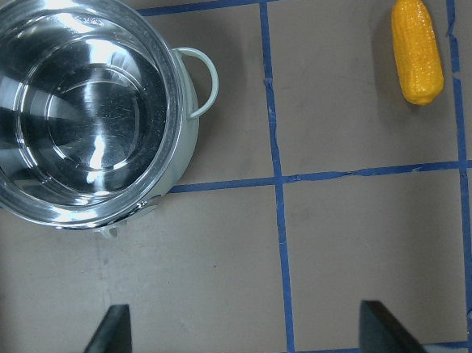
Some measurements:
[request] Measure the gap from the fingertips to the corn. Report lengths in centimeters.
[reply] 41.0
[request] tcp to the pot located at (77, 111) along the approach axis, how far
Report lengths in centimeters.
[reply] 32.4
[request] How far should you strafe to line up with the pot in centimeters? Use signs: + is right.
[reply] -18.6
